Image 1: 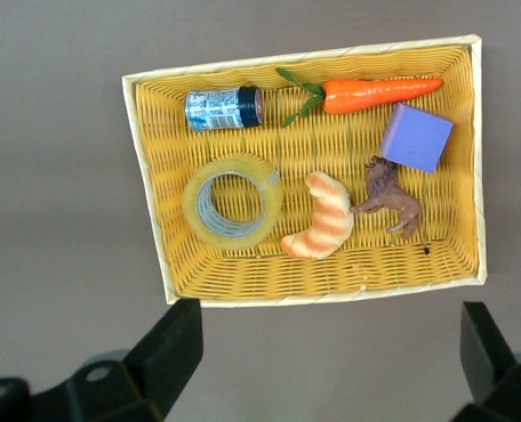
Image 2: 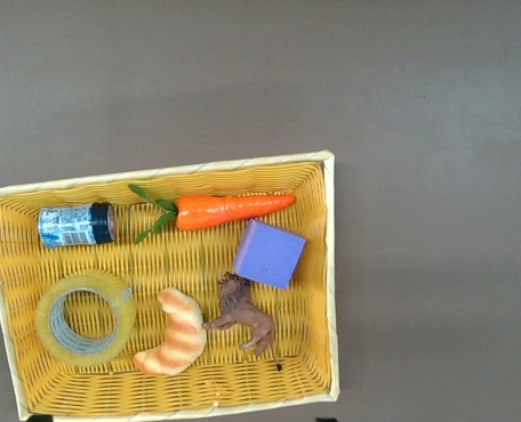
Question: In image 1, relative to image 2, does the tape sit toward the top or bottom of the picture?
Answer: Top

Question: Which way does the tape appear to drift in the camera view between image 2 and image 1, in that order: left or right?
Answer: Right

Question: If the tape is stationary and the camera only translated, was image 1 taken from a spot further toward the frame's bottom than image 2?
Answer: Yes

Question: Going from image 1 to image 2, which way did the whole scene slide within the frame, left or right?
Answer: Left

